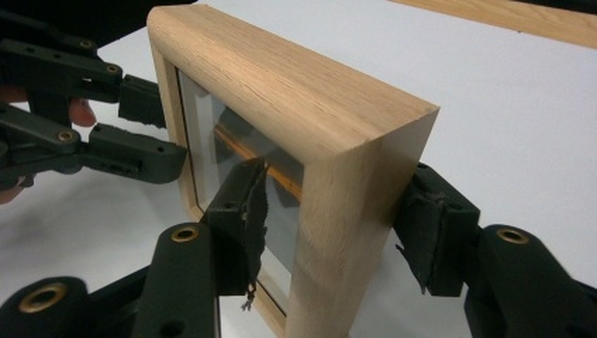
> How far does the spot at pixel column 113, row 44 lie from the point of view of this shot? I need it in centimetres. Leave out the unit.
40.9
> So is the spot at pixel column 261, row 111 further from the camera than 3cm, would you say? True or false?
True
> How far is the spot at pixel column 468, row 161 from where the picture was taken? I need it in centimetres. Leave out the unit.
19.7
